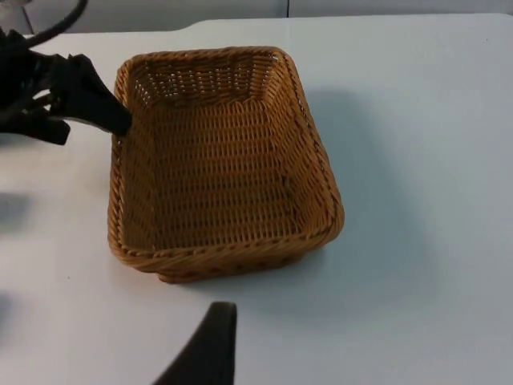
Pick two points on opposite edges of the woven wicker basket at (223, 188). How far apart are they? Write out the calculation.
Real size ≈ 19.3 cm
Edge pixels: (111, 171), (326, 156)
Size in pixels = √((326 - 111)² + (171 - 156)²) = 216 px
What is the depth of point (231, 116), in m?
0.578
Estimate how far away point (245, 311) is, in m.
0.417
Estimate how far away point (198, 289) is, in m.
0.432
